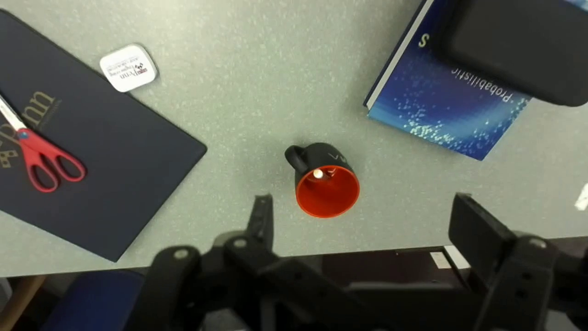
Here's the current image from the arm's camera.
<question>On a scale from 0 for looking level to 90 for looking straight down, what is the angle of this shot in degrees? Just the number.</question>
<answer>59</answer>
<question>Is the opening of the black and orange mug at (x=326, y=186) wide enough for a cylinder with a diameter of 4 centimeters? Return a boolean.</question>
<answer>true</answer>
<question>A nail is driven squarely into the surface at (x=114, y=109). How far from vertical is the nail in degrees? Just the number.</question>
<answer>2</answer>
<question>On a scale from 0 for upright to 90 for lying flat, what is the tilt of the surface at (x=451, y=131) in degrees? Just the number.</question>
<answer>89</answer>
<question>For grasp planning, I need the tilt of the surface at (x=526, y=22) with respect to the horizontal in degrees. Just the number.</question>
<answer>10</answer>
